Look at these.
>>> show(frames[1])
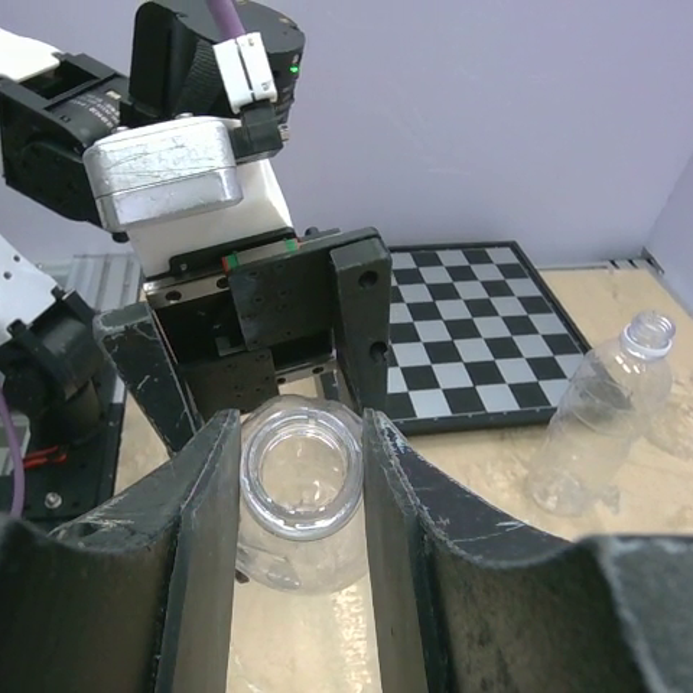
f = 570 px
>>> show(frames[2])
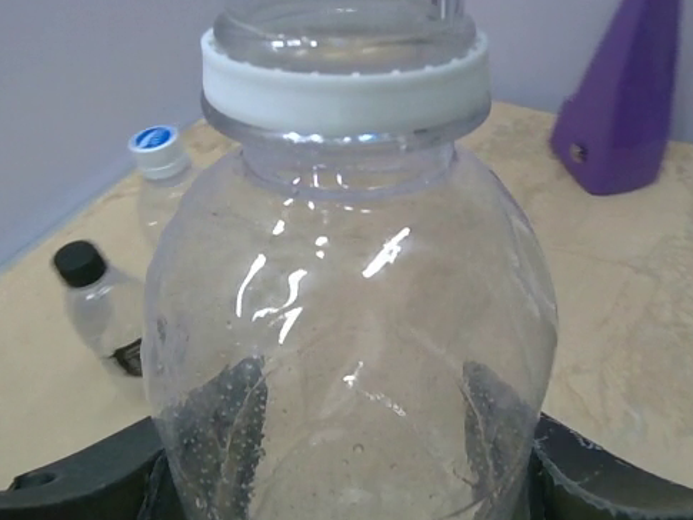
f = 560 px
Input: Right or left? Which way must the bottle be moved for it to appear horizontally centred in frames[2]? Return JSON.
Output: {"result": "right"}
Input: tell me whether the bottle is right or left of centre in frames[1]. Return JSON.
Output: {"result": "right"}
